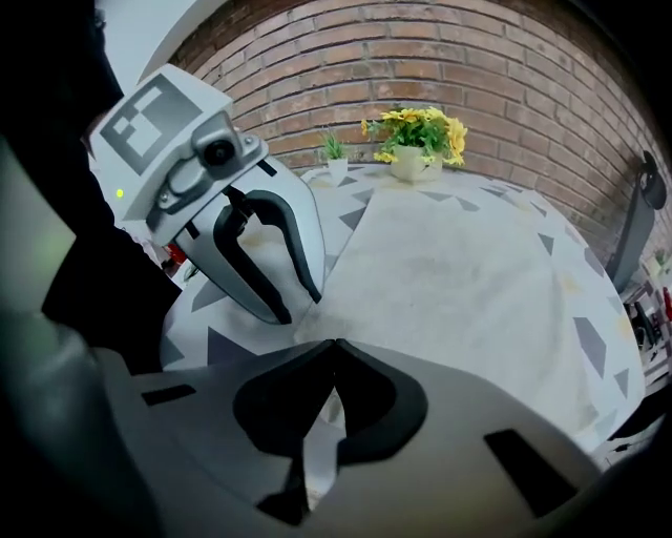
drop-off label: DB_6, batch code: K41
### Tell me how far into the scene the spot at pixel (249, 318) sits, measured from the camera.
Roughly 14.1 centimetres

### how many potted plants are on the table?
there are two potted plants on the table.

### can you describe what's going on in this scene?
a table with a white cover patterned with grey triangles stands by a brick wall, with a plain pale cloth laid across it. two potted plants sit at the back, one with yellow flowers and one small and green. a second gripper with black fingers reaches in from the left, and the camera's own gripper is at the bottom.

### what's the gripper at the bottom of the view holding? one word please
nothing

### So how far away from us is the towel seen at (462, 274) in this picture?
Roughly 14.2 centimetres

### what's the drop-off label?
the drop-off label is DB_6.

